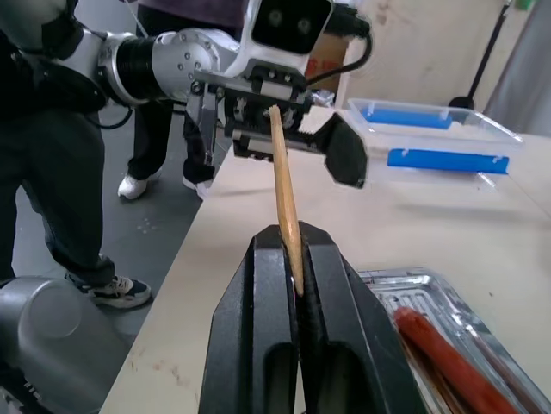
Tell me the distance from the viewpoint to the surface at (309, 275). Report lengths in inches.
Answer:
Depth: 2.8 inches.
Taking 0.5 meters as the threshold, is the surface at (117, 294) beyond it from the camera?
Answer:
yes
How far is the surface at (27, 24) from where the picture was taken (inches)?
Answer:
Close to 10.8 inches.
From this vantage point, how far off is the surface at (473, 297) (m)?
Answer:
Close to 0.278 meters.
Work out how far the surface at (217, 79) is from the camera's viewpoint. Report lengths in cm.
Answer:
That's 20.6 centimeters.
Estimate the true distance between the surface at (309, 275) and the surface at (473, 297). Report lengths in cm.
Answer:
About 26.9 centimeters.
